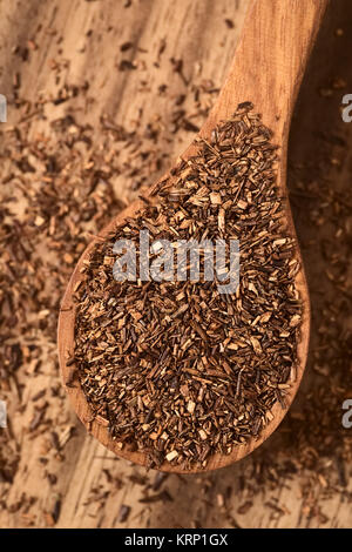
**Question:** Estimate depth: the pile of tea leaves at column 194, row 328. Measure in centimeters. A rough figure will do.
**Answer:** 16 cm

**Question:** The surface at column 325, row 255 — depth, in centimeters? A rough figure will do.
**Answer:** 18 cm

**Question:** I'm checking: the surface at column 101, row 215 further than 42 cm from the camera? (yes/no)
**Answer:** No

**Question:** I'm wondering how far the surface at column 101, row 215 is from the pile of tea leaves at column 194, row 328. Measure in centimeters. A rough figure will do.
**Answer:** 4 cm

